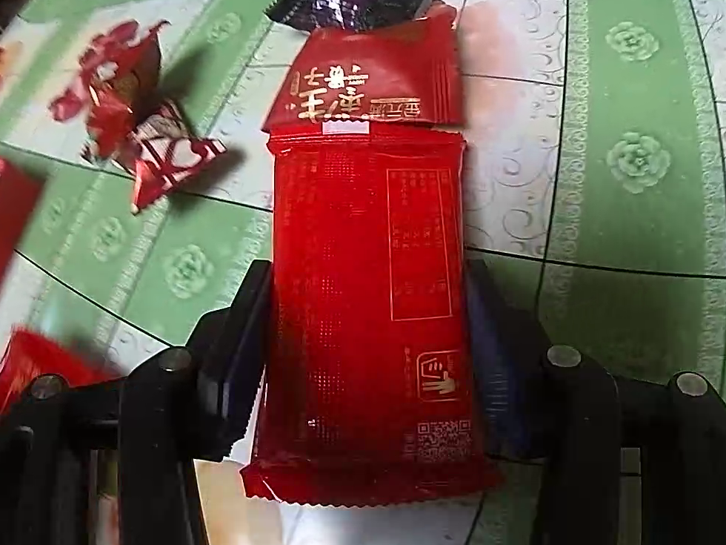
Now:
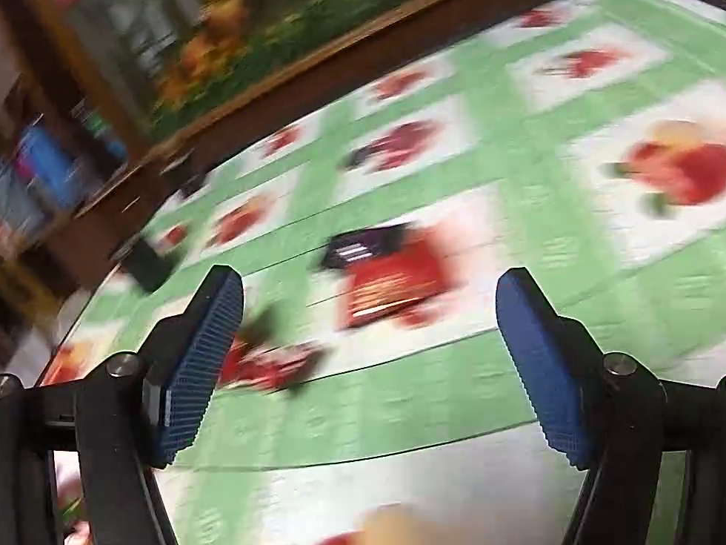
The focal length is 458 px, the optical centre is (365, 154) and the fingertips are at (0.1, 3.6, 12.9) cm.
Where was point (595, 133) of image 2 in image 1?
out of view
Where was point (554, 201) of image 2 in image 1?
[654, 68]
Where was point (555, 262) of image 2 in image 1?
[626, 178]
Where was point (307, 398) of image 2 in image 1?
[193, 226]
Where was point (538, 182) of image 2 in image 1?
[638, 22]
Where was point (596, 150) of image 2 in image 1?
out of view
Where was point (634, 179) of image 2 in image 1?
out of view
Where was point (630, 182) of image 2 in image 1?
out of view
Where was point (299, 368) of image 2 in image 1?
[195, 177]
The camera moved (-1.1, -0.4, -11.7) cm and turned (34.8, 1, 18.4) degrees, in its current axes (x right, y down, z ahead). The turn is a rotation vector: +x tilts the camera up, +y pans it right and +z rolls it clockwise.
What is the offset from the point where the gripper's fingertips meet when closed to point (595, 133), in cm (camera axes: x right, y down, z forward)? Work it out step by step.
Match in image 1: out of view, so can't triangulate
Estimated depth ≈ 30.0 cm
Right of the camera ≈ 16.6 cm
Down from the camera ≈ -1.5 cm
From the fingertips = (right, down, depth) - fingertips = (16.6, -1.5, 30.0) - (0.1, 3.6, 12.9) = (16.5, -5.1, 17.1) cm
If I closed now, would that point be between the fingertips? no
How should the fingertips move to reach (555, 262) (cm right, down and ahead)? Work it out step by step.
Match in image 1: (626, 178)
Lens distortion: noticeable, but triangulation still works here
Corrected for the turn = (626, 178) rotated by (-34.8, -1, -18.4) degrees = (705, 388)
Disparity in x = 705 - 555 = 150 px
Pixels from centre = 705 - 365 = 340 px
Depth = (focal length * move right - pixels from centre * move ahead) / disparity = (458 * (-1.1) - 340 * (-11.7)) / 150 = (-503.8 - (-3978)) / 150 = 3474.2 / 150 = 23.2 cm
Right of the camera ≈ 10.5 cm
Down from the camera ≈ 6.0 cm
From the fingertips = (right, down, depth) - fingertips = (10.5, 6.0, 23.2) - (0.1, 3.6, 12.9) = (10.4, 2.4, 10.3) cm
If I closed now, would that point be between the fingertips? no
